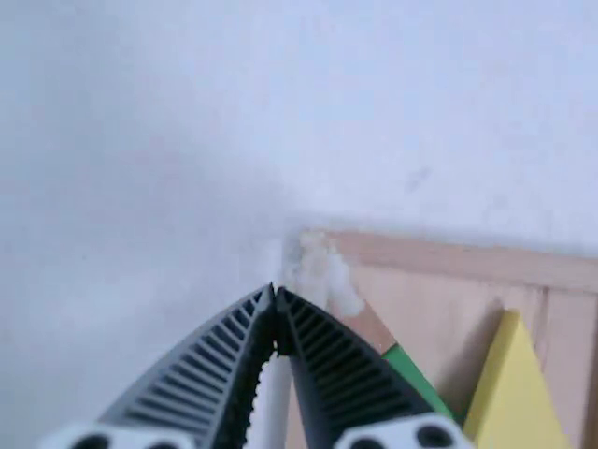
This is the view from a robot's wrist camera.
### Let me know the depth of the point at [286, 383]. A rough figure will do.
0.15 m

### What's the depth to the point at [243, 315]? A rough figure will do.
0.11 m

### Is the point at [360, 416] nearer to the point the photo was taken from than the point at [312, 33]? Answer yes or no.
Yes

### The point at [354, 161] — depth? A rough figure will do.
0.15 m

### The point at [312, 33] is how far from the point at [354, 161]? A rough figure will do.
0.05 m

